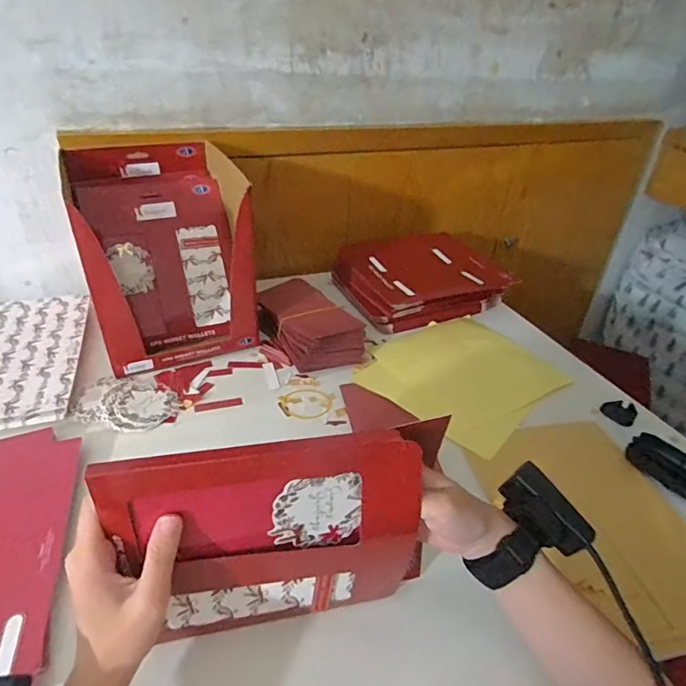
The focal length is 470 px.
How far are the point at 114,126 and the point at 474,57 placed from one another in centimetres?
64.7

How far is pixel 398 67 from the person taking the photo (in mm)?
819

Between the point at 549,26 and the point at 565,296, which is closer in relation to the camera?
the point at 549,26

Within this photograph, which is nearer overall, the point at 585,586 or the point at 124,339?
the point at 585,586

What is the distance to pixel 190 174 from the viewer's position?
722mm

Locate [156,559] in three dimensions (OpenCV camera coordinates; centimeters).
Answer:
(-11.5, 13.4, 28.9)

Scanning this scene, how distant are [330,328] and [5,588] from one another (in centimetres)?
45.6

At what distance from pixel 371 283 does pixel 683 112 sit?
0.981 meters

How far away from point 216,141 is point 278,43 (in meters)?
0.183

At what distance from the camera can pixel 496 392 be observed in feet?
2.101

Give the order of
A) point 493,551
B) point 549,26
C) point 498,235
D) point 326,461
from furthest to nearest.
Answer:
point 498,235 > point 549,26 > point 493,551 > point 326,461

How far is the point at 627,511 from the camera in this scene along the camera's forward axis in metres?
0.491

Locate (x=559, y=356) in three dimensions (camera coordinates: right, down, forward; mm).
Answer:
(344, 22, 744)

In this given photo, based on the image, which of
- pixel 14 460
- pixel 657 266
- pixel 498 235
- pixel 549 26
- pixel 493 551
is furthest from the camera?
pixel 657 266

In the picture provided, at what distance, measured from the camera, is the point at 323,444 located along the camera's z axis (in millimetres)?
308

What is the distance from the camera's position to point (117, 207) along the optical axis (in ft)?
2.228

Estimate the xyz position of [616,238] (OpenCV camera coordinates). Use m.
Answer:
(0.778, -0.296, 1.337)

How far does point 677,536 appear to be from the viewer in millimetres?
474

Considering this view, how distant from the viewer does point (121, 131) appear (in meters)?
0.691

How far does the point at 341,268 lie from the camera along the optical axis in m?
0.839

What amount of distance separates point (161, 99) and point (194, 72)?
6.4 centimetres

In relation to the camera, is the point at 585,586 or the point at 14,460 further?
the point at 14,460

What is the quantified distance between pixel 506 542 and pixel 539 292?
1204mm
